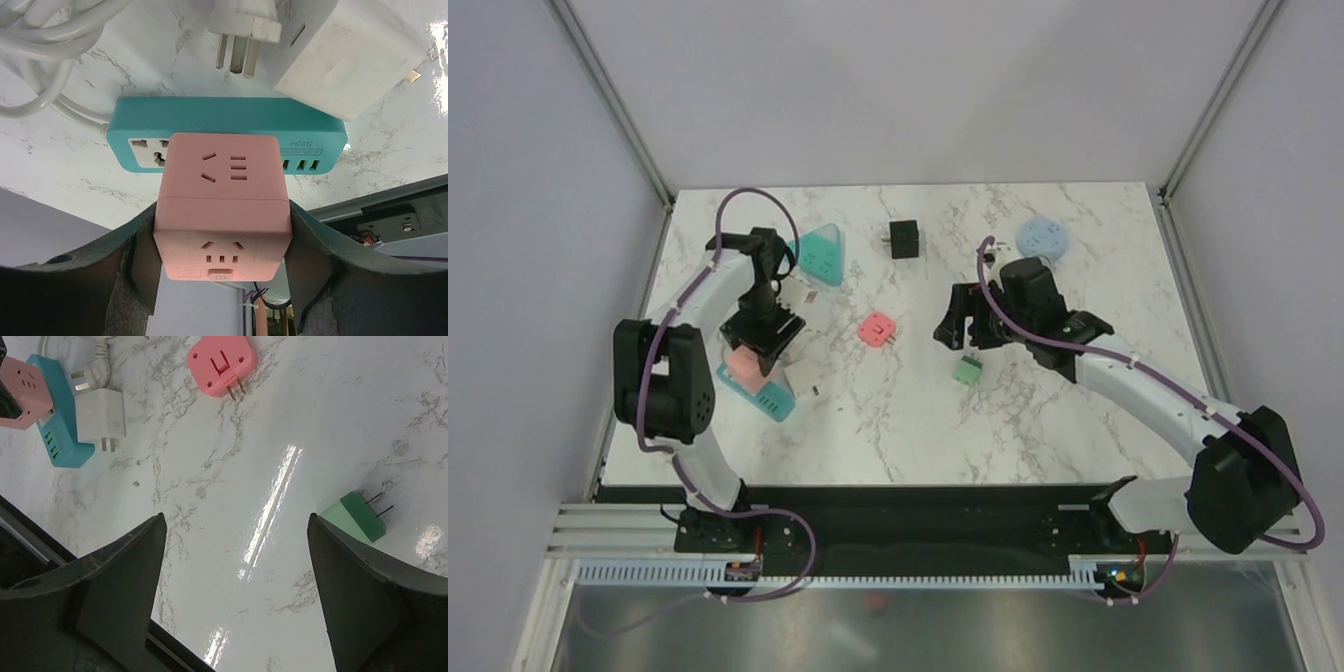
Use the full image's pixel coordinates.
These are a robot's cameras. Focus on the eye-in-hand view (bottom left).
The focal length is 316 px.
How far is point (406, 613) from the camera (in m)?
0.061
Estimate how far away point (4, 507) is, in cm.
50.9
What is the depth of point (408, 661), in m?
0.065
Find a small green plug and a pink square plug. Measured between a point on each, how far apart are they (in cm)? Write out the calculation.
Small green plug: pixel (355, 516), depth ~ 24.1 cm
Pink square plug: pixel (221, 358), depth ~ 30.5 cm
Gap in the image plane ~ 18.1 cm
Depth gap = 30.5 - 24.1 = 6.4 cm
Distance = sqrt(gap in the image plane**2 + depth gap**2) = sqrt(18.1**2 + 6.4**2) = 19.2 cm
